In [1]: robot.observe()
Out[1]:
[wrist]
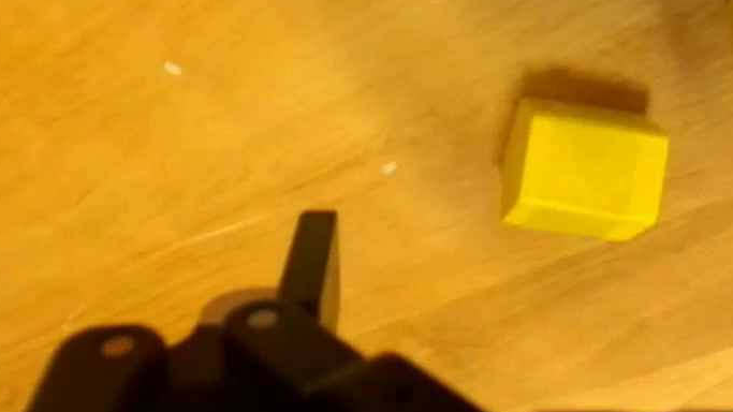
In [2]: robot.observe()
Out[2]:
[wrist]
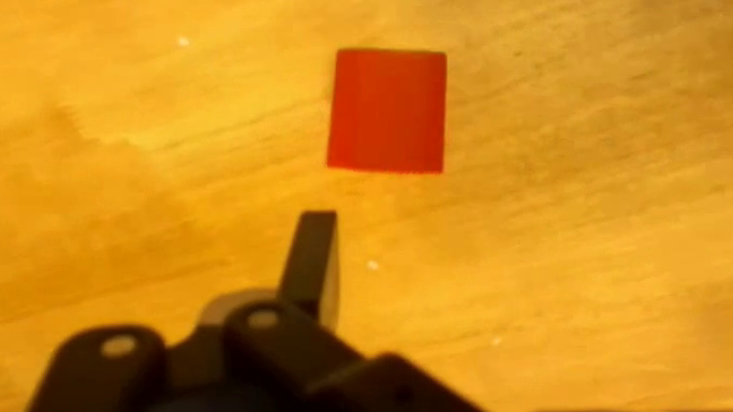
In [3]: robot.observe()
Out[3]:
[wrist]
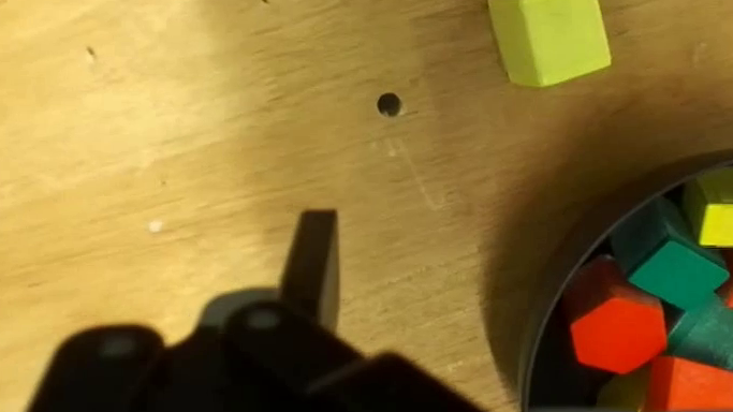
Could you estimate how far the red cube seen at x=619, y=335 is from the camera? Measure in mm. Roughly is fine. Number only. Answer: 291
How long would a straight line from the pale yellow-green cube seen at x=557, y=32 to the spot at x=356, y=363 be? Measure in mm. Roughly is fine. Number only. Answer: 201
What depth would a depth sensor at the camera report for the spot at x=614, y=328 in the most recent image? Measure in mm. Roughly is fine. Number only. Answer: 290
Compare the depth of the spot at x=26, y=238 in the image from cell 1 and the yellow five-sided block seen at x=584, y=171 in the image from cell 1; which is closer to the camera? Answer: yellow five-sided block seen at x=584, y=171 in the image from cell 1
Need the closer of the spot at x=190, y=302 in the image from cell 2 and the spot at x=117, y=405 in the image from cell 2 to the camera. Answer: spot at x=117, y=405 in the image from cell 2
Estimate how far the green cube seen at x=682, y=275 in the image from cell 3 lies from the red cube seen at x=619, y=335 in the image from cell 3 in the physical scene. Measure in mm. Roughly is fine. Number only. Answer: 32
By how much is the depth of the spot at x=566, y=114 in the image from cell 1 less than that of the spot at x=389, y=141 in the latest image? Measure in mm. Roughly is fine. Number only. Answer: 88
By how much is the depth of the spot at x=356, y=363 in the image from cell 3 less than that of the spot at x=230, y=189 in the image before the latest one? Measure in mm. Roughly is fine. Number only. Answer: 235
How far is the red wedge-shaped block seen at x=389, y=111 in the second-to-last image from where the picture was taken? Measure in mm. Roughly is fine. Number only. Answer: 274
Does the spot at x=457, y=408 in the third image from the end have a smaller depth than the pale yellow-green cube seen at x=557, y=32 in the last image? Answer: Yes
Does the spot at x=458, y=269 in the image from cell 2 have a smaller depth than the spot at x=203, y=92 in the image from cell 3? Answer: No
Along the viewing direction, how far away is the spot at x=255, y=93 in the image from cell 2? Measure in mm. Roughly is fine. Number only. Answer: 302
